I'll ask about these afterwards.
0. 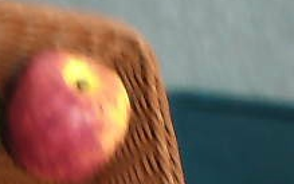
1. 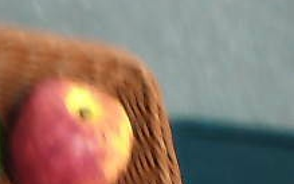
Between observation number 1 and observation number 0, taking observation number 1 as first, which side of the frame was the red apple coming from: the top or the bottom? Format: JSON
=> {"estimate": "the bottom"}
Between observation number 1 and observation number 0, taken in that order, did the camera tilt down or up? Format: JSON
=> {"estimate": "down"}
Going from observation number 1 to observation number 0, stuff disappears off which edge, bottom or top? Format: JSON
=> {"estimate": "top"}
